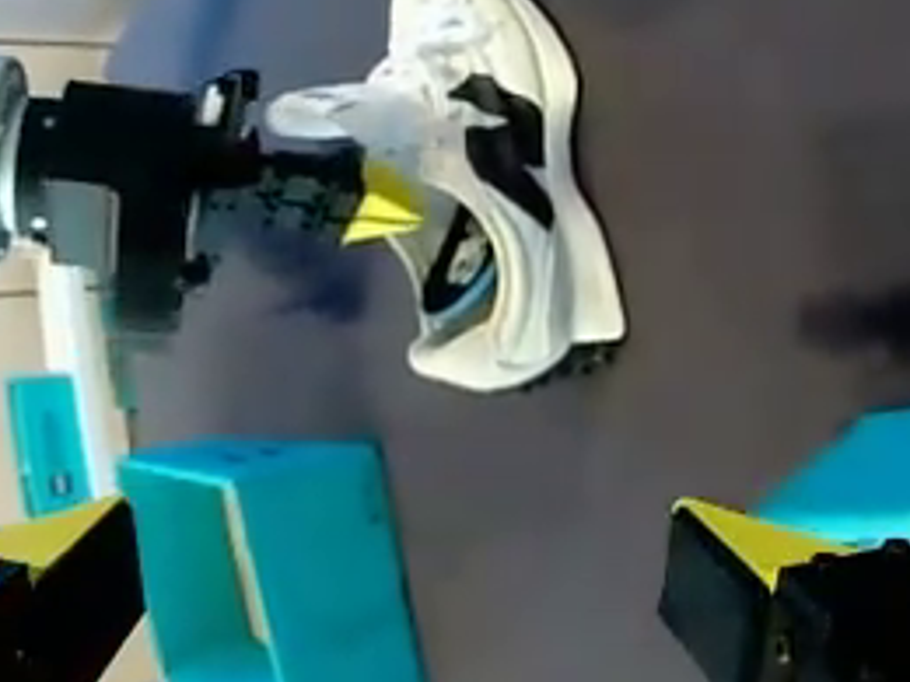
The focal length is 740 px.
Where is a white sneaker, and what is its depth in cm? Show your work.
Position in the image: (467, 103)
Edge pixels: (389, 41), (575, 350)
Apparent span = √((575 - 389)² + (350 - 41)²) = 361 px
Physical span ≈ 20.9 cm
Distance from the camera = focal length · physical span / apparent span = 740 · 20.9 / 361 = 42.8 cm
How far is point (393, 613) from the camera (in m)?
0.59
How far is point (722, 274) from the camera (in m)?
0.37
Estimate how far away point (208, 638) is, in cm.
82.1
